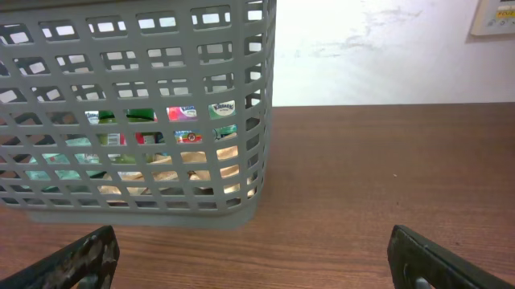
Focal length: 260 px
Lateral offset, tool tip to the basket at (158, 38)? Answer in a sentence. The lateral offset of the basket from the gripper fingertips is 6.6 centimetres left.
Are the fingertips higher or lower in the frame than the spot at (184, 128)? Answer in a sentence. In the frame, the fingertips appear lower than the spot at (184, 128).
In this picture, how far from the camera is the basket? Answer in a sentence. Seen from the camera, the basket lies at a depth of 17.6 centimetres.
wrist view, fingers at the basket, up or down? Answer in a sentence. In image space, the end effector points at the basket after moving up.
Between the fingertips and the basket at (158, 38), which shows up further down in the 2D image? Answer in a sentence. In the 2D image, the fingertips appear further down.
